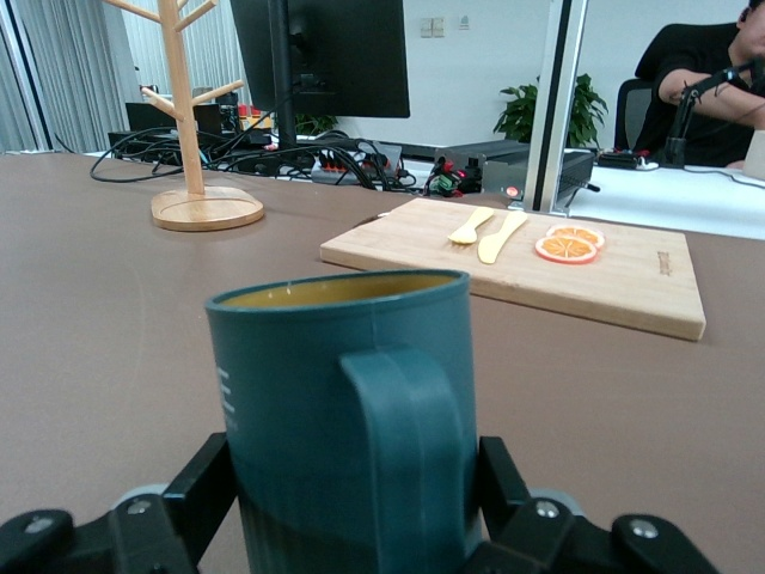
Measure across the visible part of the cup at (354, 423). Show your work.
Real size ≈ 6.3 cm
Edges: (227, 430), (474, 418)
Size in pixels = √((474 − 227)² + (430 − 418)²) = 247 px
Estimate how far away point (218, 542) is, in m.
0.181
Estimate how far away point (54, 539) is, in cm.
9.6
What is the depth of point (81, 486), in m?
0.204
